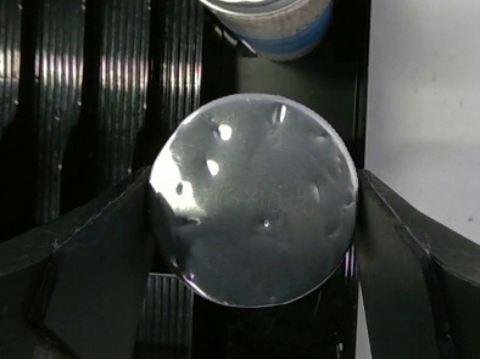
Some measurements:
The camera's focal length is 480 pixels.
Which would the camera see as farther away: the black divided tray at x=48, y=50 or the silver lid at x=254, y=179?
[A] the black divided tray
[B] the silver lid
A
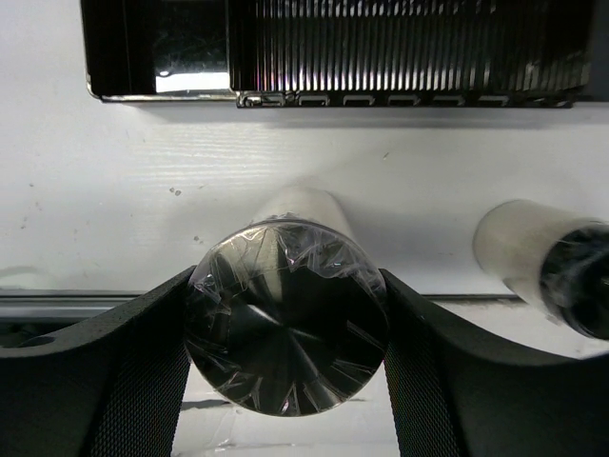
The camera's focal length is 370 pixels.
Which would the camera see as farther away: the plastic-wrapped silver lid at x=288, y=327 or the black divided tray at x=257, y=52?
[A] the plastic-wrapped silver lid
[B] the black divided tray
B
